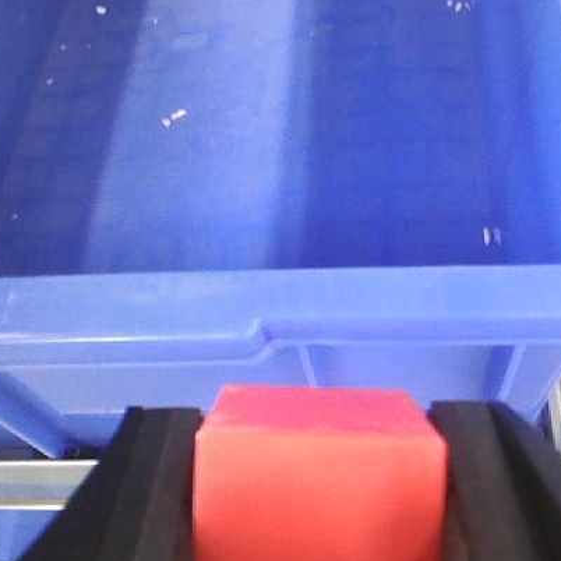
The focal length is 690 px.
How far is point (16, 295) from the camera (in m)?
0.205
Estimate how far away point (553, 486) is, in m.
0.084
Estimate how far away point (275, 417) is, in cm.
9.8
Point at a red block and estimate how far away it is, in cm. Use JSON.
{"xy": [317, 504], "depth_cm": 9.4}
